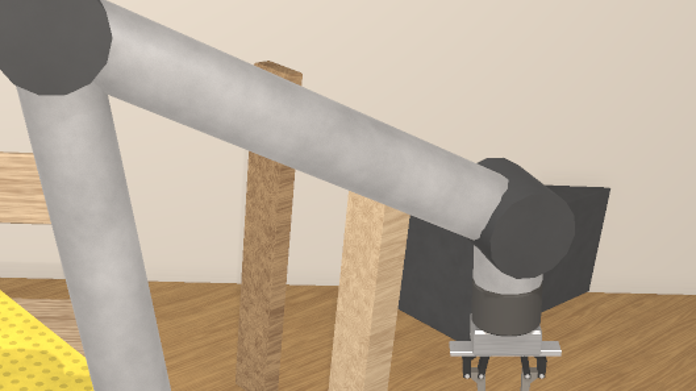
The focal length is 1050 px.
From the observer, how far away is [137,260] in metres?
0.918

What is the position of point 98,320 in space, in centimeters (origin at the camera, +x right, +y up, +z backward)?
(-22.1, -11.0, -91.5)

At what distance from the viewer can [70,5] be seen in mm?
789

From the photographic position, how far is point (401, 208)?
3.261ft

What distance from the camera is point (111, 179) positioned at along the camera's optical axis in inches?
34.41

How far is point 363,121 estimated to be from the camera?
3.114ft

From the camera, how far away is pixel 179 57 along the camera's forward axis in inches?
33.68

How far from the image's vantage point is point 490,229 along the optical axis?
1008 millimetres

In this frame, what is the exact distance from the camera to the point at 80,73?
810 millimetres

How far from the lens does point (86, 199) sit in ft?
2.840
